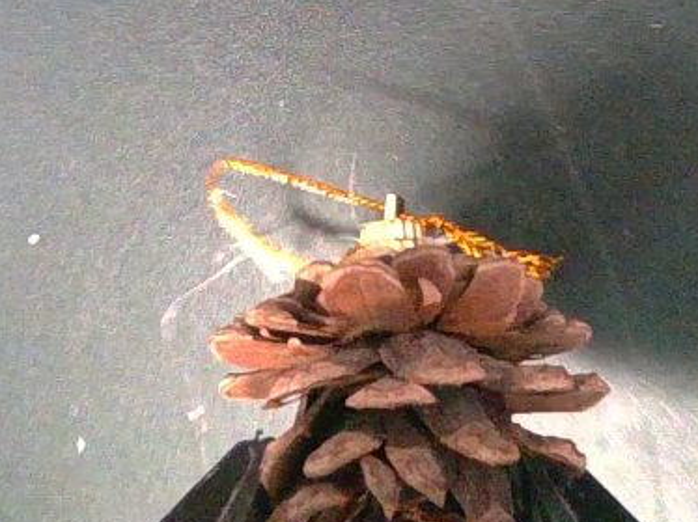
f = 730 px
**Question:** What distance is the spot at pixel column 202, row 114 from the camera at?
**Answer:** 0.126 meters

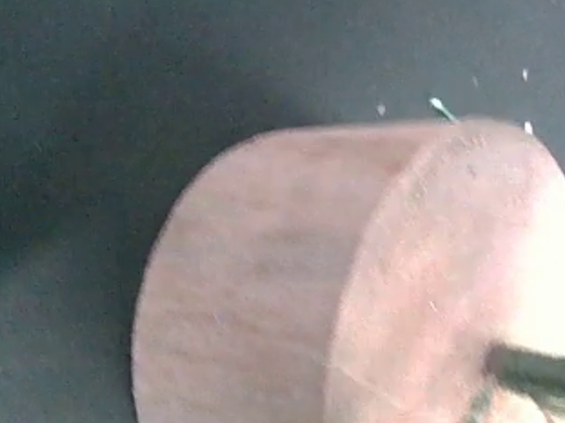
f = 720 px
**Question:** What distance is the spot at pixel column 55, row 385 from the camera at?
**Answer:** 0.124 meters

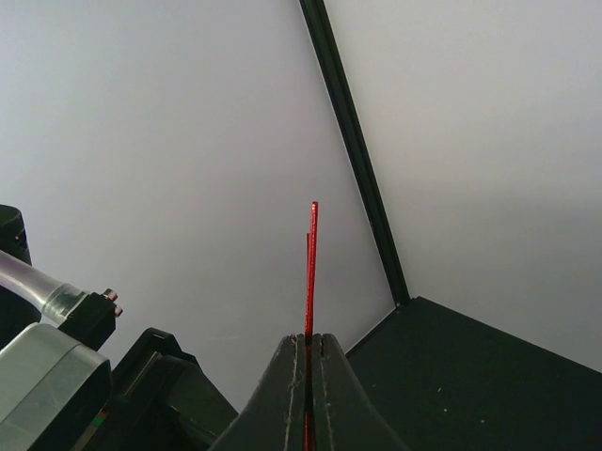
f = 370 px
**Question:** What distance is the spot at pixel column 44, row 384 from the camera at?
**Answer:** 0.095 meters

